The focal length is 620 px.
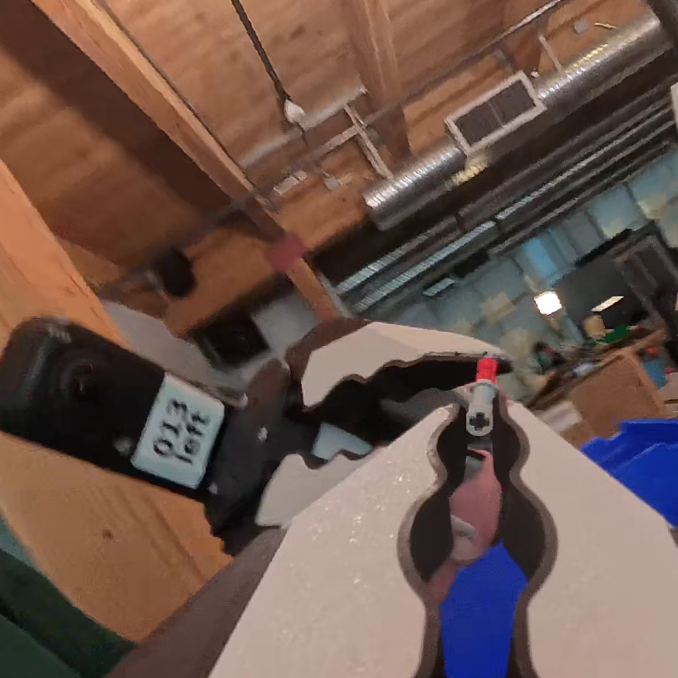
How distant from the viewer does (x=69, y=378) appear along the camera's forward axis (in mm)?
245

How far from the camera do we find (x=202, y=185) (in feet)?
16.925

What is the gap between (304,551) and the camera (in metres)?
0.088

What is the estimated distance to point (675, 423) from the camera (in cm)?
48.4

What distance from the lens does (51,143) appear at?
4.119 metres

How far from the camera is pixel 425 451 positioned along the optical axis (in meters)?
0.109

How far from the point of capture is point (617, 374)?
0.986m

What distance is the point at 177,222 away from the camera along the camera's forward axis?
5.378 metres
